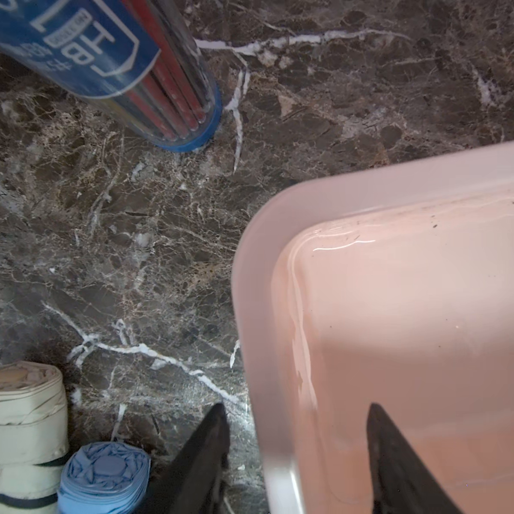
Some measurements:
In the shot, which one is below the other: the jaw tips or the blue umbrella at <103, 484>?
The blue umbrella at <103, 484>.
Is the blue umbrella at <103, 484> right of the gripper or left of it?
Left.
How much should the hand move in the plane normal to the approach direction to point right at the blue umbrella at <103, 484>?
Left 13.9 centimeters / down 14.4 centimeters.
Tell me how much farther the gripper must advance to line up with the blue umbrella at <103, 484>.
5.3 centimeters.
